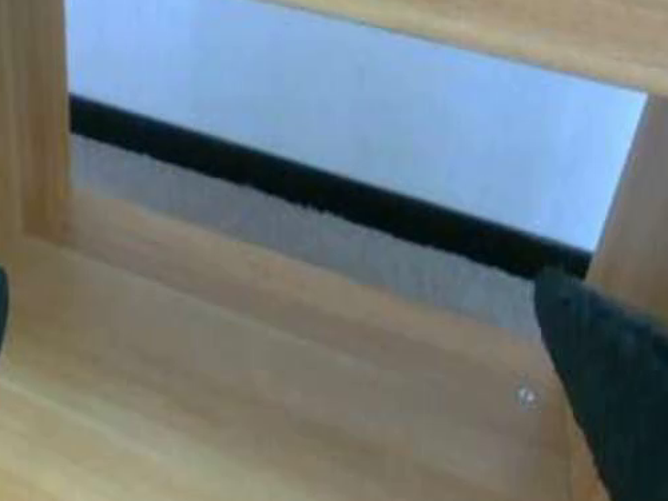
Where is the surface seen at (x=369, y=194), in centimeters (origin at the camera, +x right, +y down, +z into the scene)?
(4.6, -6.0, 96.2)

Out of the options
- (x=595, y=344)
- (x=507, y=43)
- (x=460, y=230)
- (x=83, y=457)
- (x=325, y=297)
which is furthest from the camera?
(x=460, y=230)

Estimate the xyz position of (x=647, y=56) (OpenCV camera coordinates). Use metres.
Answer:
(0.080, -0.037, 0.186)

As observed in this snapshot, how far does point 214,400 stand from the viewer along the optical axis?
21.21 inches

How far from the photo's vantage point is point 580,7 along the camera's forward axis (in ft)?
0.609

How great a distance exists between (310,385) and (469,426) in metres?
0.138

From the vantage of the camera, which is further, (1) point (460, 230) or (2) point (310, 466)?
(1) point (460, 230)

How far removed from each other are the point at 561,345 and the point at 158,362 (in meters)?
0.477

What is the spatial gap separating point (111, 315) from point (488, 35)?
1.554ft

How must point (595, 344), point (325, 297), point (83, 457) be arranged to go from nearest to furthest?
point (595, 344) < point (83, 457) < point (325, 297)

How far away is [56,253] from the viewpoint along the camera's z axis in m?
0.635

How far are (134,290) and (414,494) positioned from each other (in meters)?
0.300

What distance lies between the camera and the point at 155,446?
1.617 feet

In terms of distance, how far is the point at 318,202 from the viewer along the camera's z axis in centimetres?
98.2

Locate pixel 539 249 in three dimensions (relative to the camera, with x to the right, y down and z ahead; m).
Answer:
(0.269, 0.000, 0.933)

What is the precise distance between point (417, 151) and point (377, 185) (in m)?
0.068

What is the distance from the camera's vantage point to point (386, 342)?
0.636 meters

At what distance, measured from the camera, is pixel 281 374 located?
1.888 ft

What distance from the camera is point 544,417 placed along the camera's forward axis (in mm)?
605

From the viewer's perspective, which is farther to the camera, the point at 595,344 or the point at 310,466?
the point at 310,466

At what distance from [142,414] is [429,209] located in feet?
1.787

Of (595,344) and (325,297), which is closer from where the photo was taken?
(595,344)

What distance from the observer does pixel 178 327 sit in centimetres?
59.2
